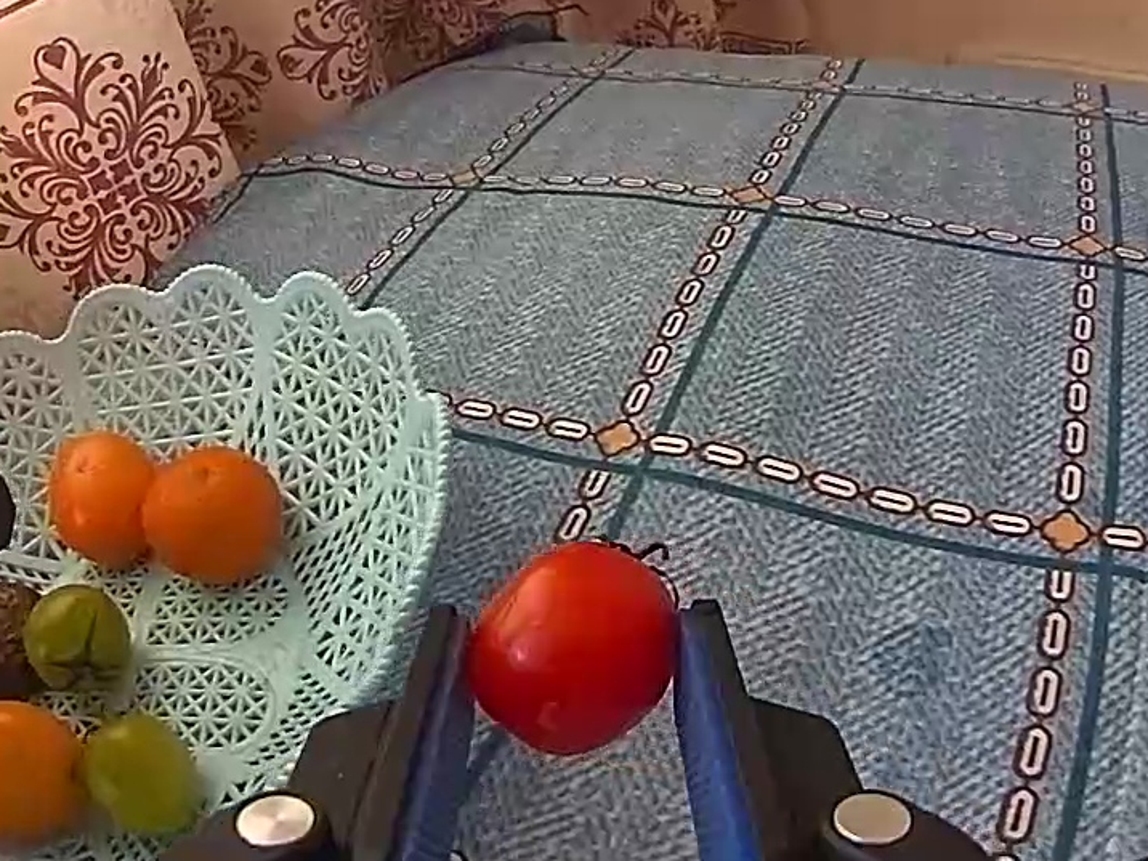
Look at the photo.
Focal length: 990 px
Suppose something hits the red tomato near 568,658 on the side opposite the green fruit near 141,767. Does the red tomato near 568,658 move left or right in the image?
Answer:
left
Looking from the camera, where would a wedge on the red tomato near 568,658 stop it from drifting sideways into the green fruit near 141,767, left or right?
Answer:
left
